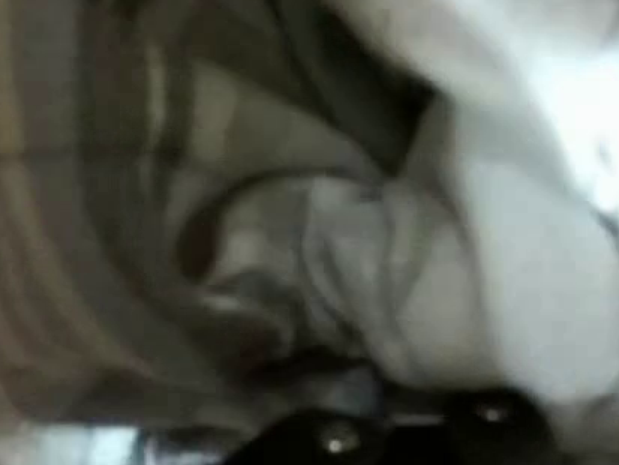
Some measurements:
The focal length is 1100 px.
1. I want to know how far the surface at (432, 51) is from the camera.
113 mm.
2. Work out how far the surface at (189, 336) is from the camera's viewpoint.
Its depth is about 130 mm.
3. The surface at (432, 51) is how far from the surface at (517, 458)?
I'd say 43 mm.
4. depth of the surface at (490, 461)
That's 112 mm.
